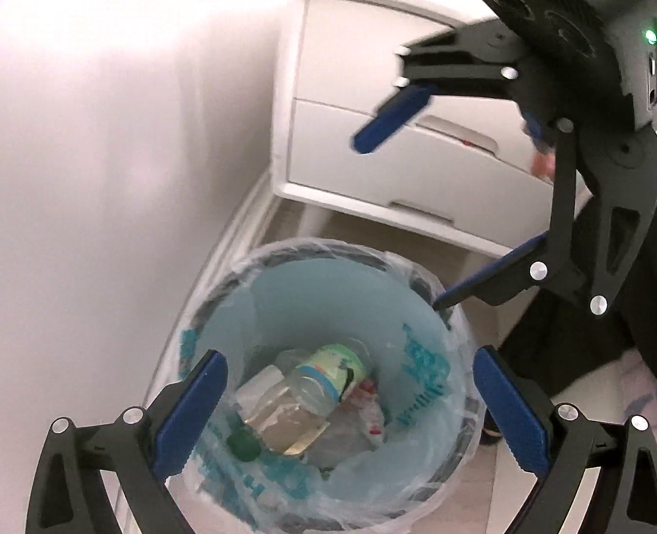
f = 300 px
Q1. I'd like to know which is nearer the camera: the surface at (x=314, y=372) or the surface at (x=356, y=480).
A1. the surface at (x=356, y=480)

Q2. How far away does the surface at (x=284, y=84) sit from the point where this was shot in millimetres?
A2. 261 mm

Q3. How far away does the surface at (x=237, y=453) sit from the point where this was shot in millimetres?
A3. 214 mm

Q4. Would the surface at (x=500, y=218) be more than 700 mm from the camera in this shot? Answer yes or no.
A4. no

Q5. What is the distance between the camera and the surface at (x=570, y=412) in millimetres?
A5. 55 mm

